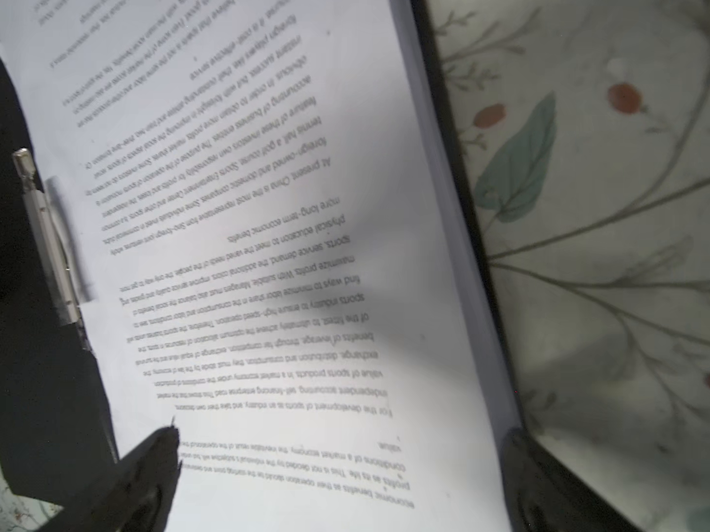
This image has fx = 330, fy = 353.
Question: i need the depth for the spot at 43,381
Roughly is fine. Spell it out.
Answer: Ten inches.

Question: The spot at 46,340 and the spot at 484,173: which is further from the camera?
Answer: The spot at 46,340.

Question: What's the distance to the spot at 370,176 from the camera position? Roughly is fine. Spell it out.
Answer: Four inches.

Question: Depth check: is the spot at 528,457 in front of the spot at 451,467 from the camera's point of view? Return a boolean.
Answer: True

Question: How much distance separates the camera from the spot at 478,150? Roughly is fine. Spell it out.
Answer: Four inches.

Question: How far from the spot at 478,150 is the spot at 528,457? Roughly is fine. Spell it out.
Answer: Three inches.

